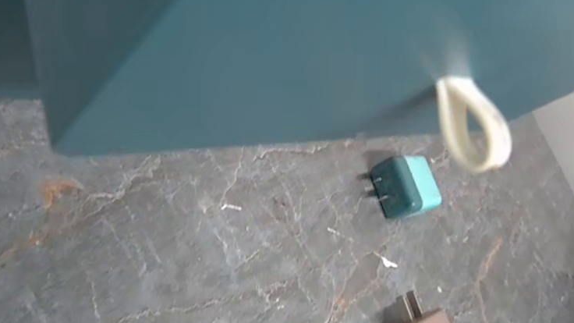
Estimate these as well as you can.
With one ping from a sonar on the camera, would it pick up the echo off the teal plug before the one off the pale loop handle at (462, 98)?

no

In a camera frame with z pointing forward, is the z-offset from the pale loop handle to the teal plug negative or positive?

positive

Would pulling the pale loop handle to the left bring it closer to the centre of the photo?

yes

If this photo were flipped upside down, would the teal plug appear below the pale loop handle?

no

